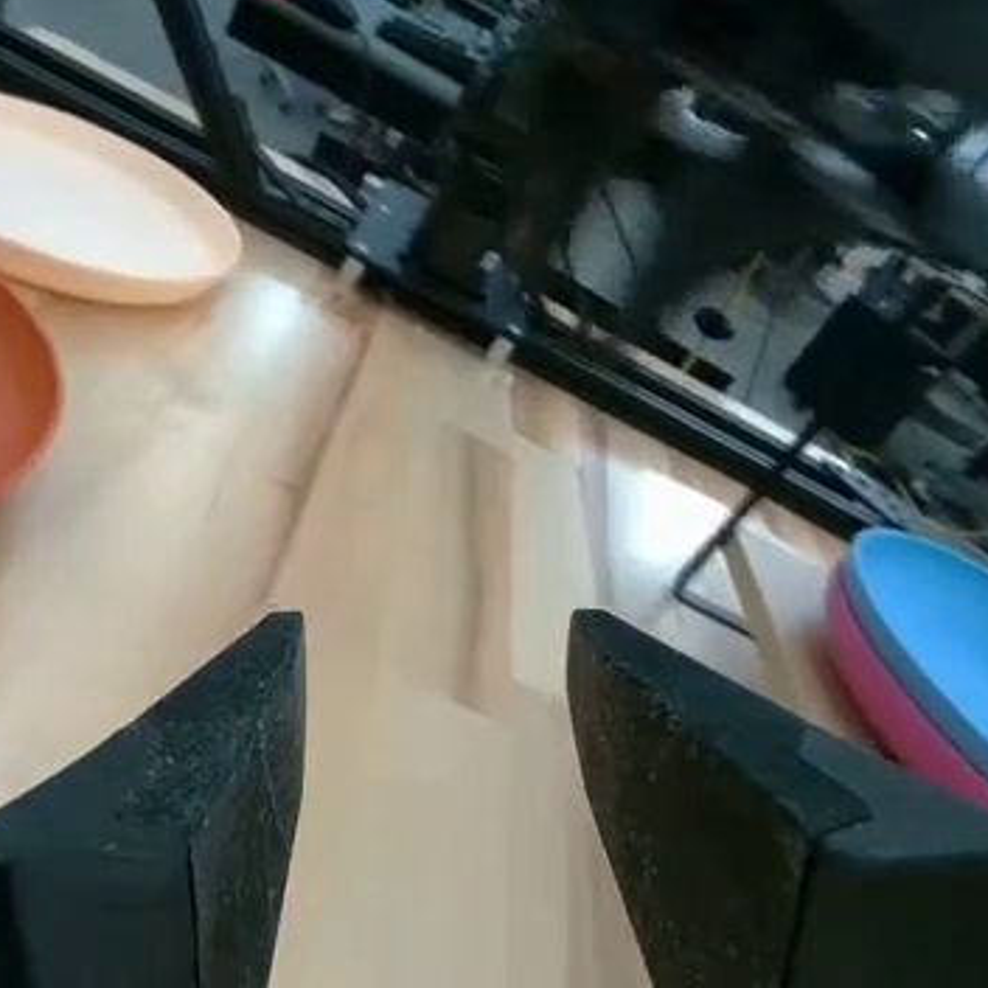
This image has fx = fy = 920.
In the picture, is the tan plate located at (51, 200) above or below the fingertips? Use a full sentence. The tan plate located at (51, 200) appears above the fingertips in the picture.
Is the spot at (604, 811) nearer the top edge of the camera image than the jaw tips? No.
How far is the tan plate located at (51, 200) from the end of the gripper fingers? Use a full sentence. From the end effector fingertips to the tan plate located at (51, 200) it is 16.9 in.
